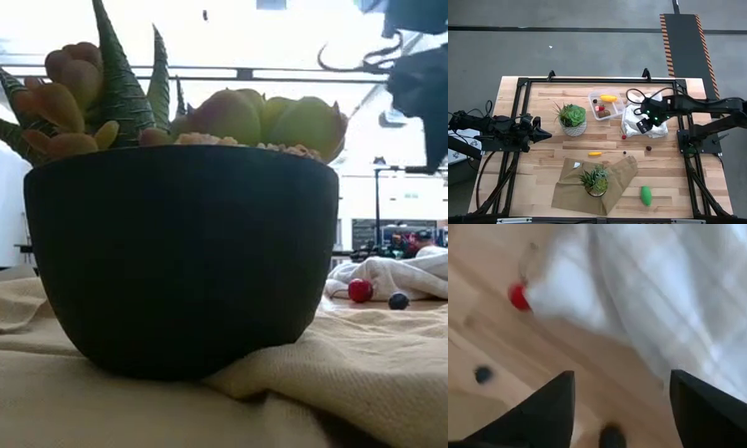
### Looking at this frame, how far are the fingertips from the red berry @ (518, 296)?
14.1 centimetres

